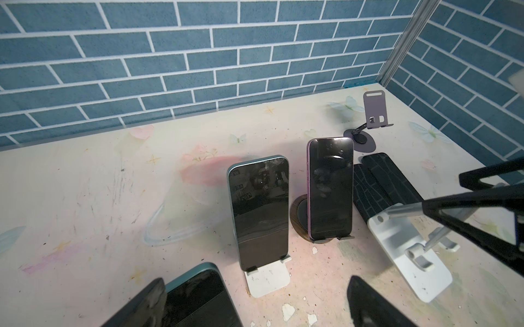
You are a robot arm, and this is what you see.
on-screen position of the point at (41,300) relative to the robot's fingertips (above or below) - below
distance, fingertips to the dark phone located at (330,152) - 21.8 centimeters
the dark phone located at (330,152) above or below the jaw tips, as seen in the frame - above
